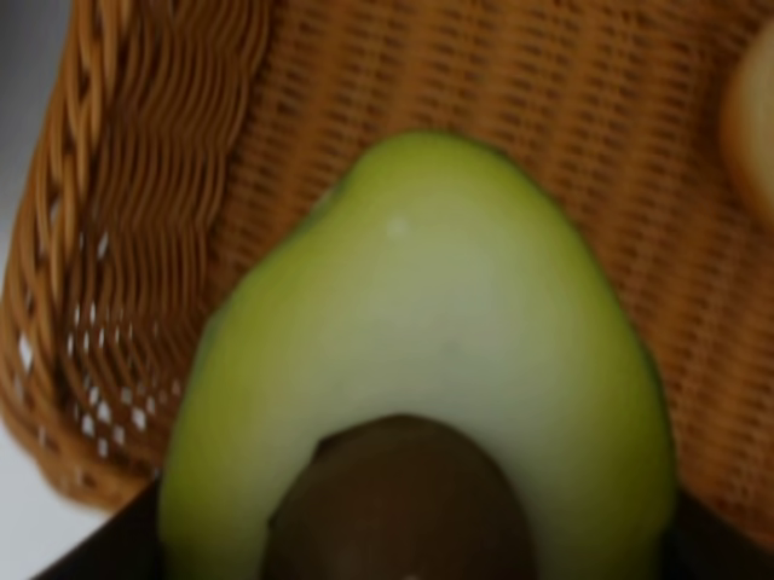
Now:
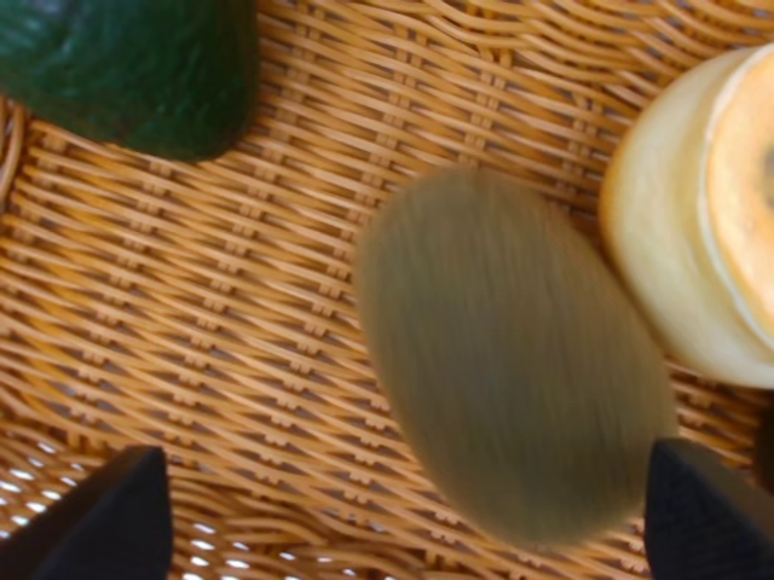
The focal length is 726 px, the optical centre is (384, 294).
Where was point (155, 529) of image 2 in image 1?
on the gripper
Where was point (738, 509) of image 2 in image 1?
on the gripper
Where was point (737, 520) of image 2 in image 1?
on the gripper
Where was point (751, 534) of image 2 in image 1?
on the gripper
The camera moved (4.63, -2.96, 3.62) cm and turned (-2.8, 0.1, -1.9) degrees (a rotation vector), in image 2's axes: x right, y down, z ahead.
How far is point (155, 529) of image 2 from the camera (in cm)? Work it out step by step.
In image 1: it moves with the camera, so can't triangulate
Estimated depth ≈ 11.2 cm
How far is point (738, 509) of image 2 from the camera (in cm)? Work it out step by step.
In image 1: it moves with the camera, so can't triangulate
Estimated depth ≈ 9.2 cm
